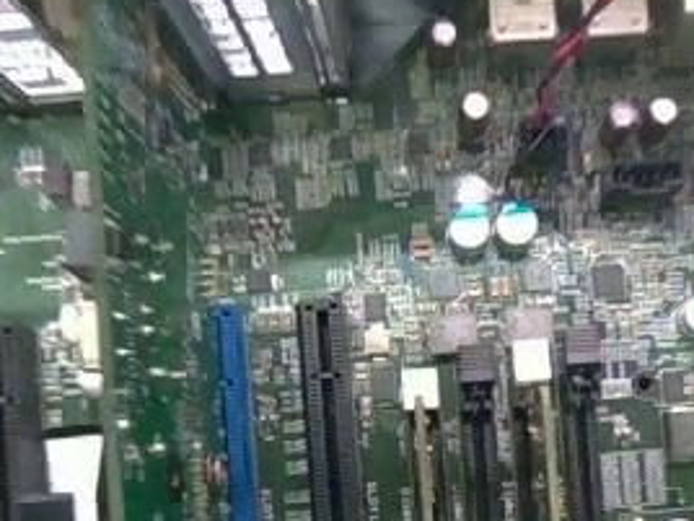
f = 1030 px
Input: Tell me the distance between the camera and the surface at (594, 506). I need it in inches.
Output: 7.7 inches
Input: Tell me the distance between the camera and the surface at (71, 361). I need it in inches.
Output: 8.4 inches
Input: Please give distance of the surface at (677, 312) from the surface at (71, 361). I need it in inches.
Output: 4.8 inches
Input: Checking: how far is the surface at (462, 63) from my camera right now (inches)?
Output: 8.5 inches
